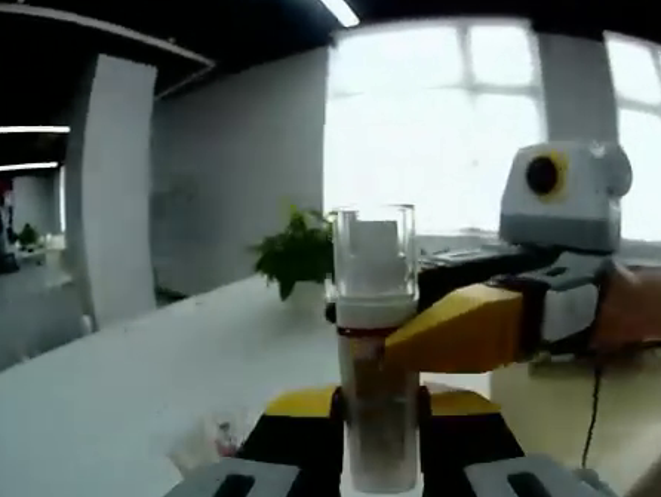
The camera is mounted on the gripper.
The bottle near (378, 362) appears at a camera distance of 9.5 centimetres.
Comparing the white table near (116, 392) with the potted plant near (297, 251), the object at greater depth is the potted plant.
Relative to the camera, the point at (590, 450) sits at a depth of 91.1 centimetres.
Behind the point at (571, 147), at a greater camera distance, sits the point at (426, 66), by 190.7 centimetres.
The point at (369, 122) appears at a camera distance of 229.5 centimetres.
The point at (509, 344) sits 9.4 centimetres from the camera.
